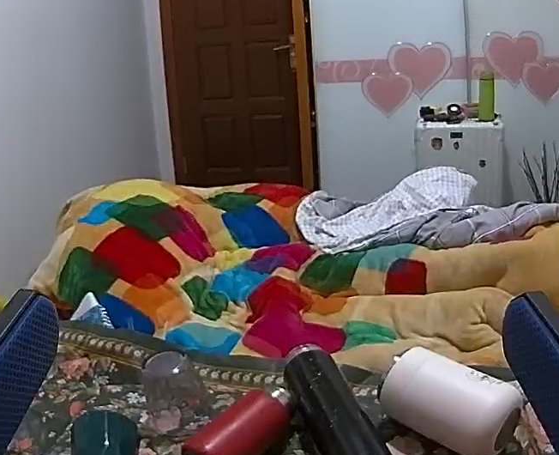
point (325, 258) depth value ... 110 centimetres
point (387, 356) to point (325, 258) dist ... 35 centimetres
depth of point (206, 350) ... 85 centimetres
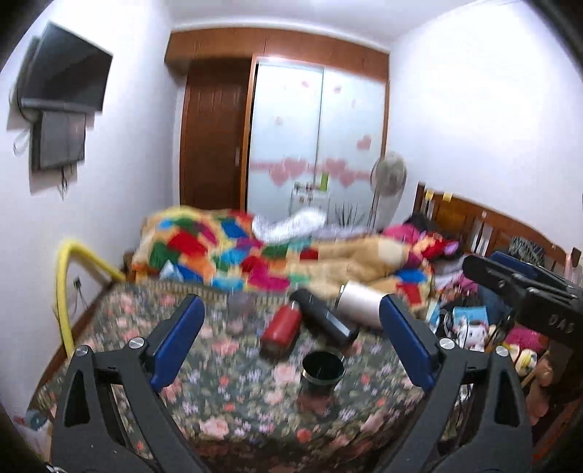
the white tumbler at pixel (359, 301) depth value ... 49 centimetres
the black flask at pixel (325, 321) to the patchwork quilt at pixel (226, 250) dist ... 69 centimetres
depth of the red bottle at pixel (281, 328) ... 42 centimetres
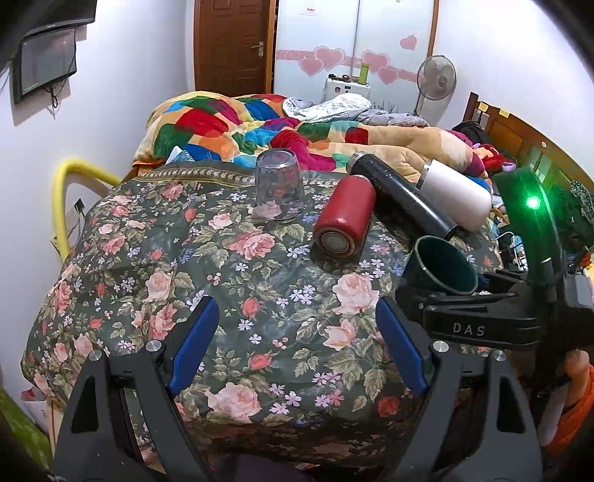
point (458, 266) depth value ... 18 centimetres
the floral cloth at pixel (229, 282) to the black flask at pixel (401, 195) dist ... 25 centimetres
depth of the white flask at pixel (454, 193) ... 30 centimetres
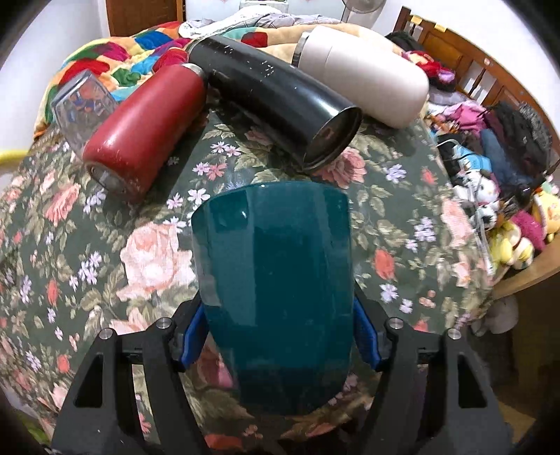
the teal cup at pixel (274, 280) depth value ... 7 centimetres
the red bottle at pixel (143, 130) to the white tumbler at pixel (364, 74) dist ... 19 centimetres
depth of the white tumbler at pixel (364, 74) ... 15 centimetres
